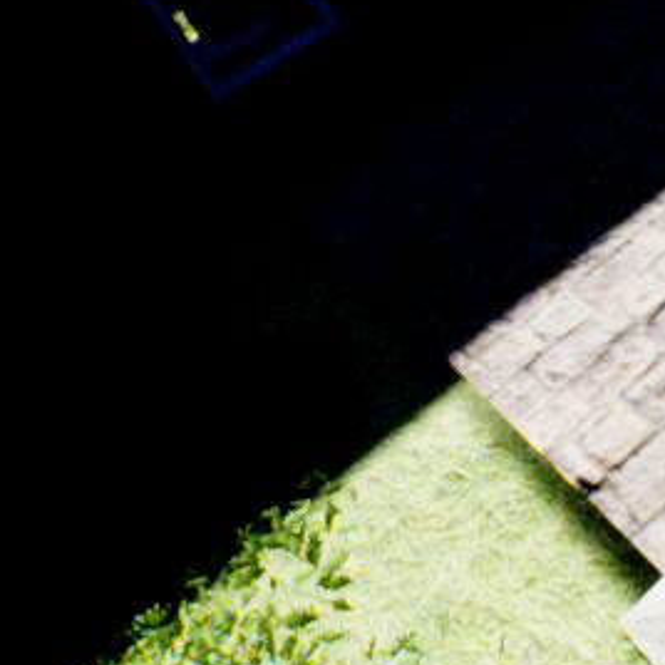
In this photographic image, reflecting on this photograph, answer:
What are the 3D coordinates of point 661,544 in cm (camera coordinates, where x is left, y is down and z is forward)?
(-95, 60, 225)

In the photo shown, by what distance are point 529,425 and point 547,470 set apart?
164 millimetres

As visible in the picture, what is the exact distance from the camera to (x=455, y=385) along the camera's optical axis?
11.2ft

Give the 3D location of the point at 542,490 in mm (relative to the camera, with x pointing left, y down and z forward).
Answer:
(-750, 533, 2790)

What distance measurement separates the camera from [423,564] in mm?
2878

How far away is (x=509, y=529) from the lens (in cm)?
276

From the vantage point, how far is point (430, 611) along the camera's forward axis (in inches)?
108

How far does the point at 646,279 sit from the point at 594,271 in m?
0.27

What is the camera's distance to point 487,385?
3151mm

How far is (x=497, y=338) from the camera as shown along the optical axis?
333 cm

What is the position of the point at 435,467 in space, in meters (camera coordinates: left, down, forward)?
(-0.43, 0.50, 3.15)

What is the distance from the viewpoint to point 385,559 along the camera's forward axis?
299 cm

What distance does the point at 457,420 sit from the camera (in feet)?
10.7

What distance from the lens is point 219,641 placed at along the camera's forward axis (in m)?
3.16
